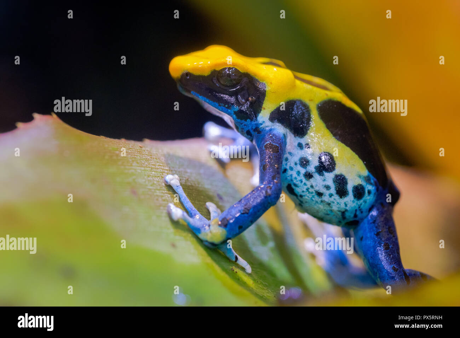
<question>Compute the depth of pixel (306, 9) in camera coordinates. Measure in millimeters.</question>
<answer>68 millimeters.</answer>
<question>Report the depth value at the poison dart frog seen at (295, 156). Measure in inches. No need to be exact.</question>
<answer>2 inches.</answer>
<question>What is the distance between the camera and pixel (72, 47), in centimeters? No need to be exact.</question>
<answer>6 centimeters.</answer>
